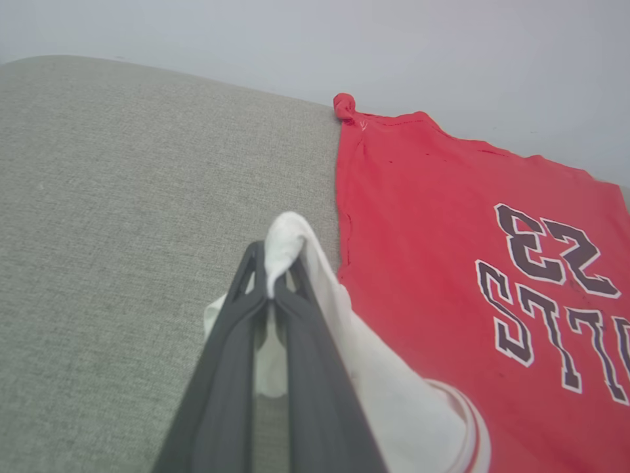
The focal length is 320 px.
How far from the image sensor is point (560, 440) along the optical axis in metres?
0.176

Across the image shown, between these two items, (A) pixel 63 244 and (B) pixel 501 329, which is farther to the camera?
(B) pixel 501 329

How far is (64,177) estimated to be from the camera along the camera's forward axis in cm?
20.5

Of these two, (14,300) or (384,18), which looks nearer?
(14,300)

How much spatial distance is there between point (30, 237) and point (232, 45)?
0.461 metres

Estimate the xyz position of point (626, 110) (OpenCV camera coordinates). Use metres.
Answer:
(0.539, -0.219, 0.567)

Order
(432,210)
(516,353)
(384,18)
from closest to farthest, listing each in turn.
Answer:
(516,353) → (432,210) → (384,18)

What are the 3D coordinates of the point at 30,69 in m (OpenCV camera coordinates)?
(-0.317, -0.187, 0.315)

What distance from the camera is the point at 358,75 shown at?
53.7 cm

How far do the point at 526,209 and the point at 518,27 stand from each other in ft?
1.142

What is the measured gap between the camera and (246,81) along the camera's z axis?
1.786 feet

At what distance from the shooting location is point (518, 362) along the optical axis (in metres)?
0.198

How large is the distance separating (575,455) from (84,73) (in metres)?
0.516

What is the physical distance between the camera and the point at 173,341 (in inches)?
6.14

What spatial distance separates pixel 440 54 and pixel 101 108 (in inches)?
19.33

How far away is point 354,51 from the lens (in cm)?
51.1

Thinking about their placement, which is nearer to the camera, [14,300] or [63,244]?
[14,300]

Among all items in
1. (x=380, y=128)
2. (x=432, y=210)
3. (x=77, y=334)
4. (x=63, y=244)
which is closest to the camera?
(x=77, y=334)

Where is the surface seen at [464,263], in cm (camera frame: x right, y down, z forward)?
(10.7, 1.9, 24.0)

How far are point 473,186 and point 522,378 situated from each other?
188 mm

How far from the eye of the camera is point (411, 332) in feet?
0.631

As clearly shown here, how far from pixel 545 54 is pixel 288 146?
482 millimetres

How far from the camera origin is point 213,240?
0.200 meters
